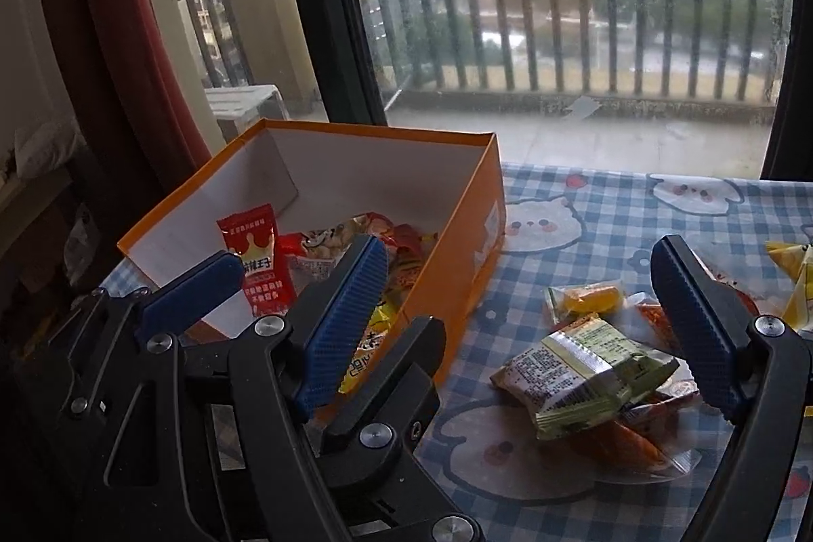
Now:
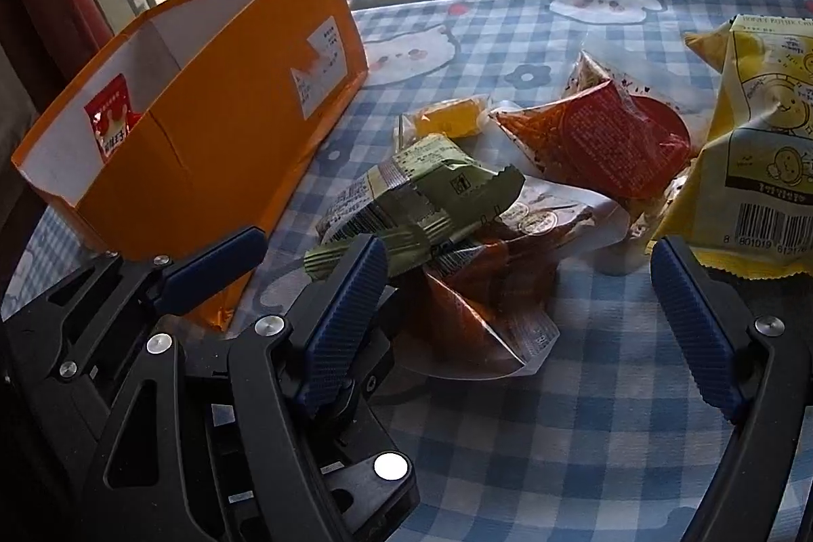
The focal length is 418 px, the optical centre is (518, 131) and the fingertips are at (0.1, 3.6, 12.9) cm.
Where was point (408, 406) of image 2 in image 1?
[582, 502]
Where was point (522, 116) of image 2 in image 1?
[658, 309]
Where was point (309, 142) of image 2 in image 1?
[469, 302]
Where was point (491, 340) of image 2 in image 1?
[660, 460]
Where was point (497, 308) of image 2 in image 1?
[652, 440]
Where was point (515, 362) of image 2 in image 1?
[676, 472]
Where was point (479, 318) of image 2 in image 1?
[654, 450]
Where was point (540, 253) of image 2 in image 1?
[675, 406]
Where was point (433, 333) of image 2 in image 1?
[603, 454]
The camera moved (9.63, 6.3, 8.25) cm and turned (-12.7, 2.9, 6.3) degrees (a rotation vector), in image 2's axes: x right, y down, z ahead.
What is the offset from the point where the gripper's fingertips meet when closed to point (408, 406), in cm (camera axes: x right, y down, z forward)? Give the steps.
Match in image 1: (582, 502)
Lens distortion: too large to triangulate
Depth by eye ≈ 14.2 cm
Right of the camera ≈ -4.6 cm
Down from the camera ≈ 11.4 cm
From the fingertips = (right, down, depth) − fingertips = (-4.6, 11.4, 14.2) − (0.1, 3.6, 12.9) = (-4.7, 7.8, 1.3) cm
Between the fingers? no
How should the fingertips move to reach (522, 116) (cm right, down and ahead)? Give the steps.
Match in image 1: (658, 309)
Lens distortion: too large to triangulate
Depth by eye ≈ 21.9 cm
Right of the camera = (x − centre x) × depth / focal length = (522 − 518) × 21.9 / 418 = 0.2 cm
Down from the camera = (y − centre y) × depth / focal length = (116 − 131) × 21.9 / 418 = -0.8 cm
From the fingertips = (right, down, depth) − fingertips = (0.2, -0.8, 21.9) − (0.1, 3.6, 12.9) = (0.1, -4.4, 9.0) cm
Between the fingers? no
